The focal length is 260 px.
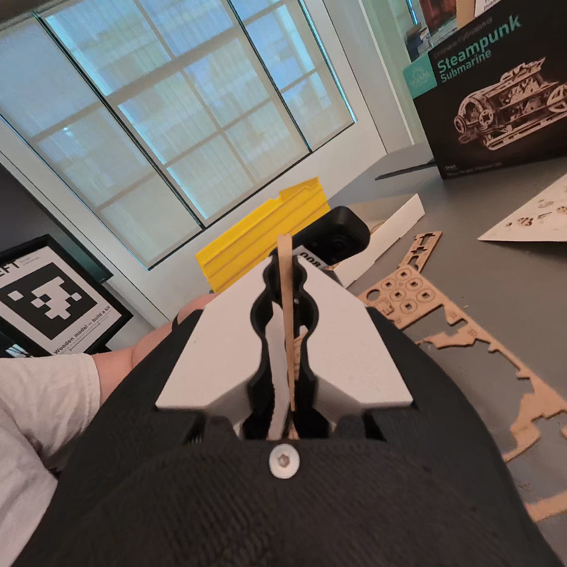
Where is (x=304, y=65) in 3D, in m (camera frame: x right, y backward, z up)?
(0.234, -2.852, 2.427)

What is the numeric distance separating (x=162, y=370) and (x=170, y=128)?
3.09m

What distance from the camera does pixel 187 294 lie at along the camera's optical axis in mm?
2782

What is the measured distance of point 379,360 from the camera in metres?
0.07

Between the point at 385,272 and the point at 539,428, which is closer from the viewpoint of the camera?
the point at 539,428

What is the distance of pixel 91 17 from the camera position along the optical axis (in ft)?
7.16

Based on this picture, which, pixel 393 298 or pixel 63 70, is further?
pixel 63 70

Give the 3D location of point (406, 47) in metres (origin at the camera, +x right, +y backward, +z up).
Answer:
(1.363, -2.819, 2.622)

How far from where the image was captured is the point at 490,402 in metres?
0.15

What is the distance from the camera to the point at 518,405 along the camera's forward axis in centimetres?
14.0

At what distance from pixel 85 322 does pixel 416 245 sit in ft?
2.67

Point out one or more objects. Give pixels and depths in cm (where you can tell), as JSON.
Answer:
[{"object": "big paned window", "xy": [167, 112]}, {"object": "grey table", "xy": [514, 306], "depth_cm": 18.4}]

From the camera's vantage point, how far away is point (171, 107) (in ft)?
8.21

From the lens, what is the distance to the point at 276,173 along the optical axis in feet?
9.67

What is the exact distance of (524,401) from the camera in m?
0.14

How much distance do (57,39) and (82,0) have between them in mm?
392

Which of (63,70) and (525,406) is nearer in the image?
(525,406)

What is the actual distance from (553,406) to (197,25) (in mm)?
3556
